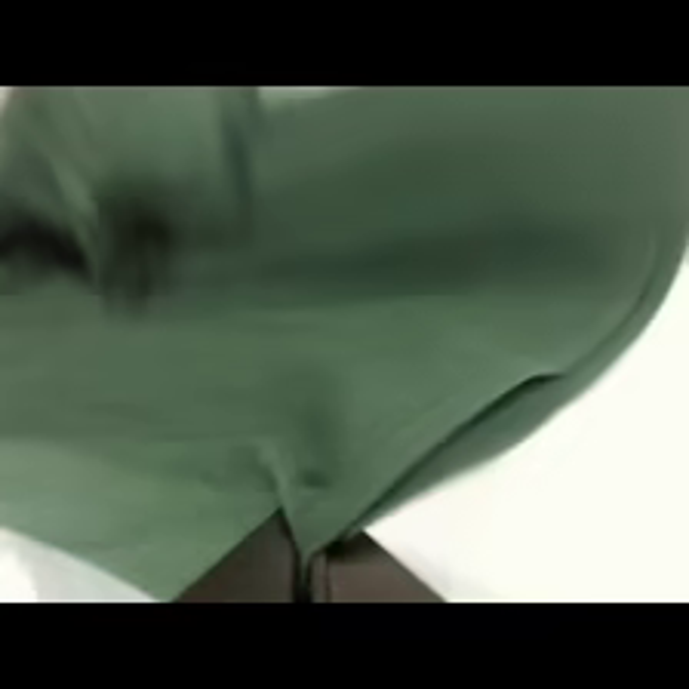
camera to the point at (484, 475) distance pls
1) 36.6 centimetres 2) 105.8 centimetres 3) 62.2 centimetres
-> 1
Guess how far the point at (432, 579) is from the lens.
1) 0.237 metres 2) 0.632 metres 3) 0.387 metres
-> 3
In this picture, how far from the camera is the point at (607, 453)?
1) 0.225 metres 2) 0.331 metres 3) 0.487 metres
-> 2
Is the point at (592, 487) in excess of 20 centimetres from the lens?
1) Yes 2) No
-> 1
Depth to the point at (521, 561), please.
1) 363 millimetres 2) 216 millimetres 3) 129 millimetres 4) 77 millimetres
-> 1
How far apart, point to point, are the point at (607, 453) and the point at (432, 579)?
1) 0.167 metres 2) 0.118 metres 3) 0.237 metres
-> 2
